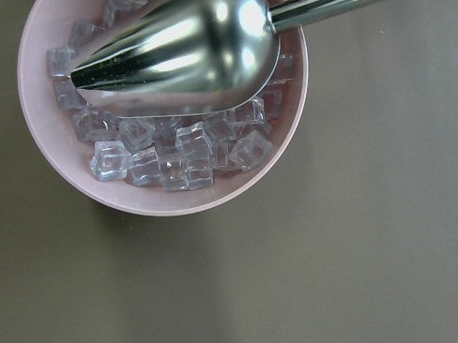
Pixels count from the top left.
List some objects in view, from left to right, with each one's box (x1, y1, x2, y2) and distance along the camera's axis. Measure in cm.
clear ice cube: [48, 46, 78, 77], 31.7 cm
clear ice cube: [53, 80, 87, 111], 32.7 cm
clear ice cube: [69, 21, 105, 48], 32.9 cm
clear ice cube: [72, 106, 117, 142], 33.6 cm
clear ice cube: [90, 141, 130, 181], 32.7 cm
clear ice cube: [117, 118, 155, 154], 33.2 cm
clear ice cube: [127, 147, 161, 187], 33.9 cm
clear ice cube: [158, 150, 188, 191], 34.2 cm
clear ice cube: [176, 122, 212, 159], 33.3 cm
clear ice cube: [184, 157, 214, 190], 34.1 cm
clear ice cube: [204, 111, 237, 143], 33.0 cm
clear ice cube: [212, 141, 240, 171], 33.8 cm
clear ice cube: [229, 131, 273, 171], 32.8 cm
clear ice cube: [233, 97, 266, 127], 32.9 cm
clear ice cube: [258, 88, 282, 120], 34.6 cm
clear ice cube: [267, 53, 294, 86], 32.8 cm

